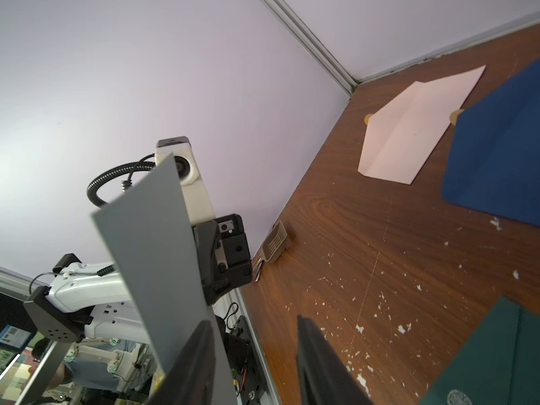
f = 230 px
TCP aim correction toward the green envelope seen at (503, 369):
right 259 millimeters, down 155 millimeters
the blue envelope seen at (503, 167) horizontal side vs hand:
right
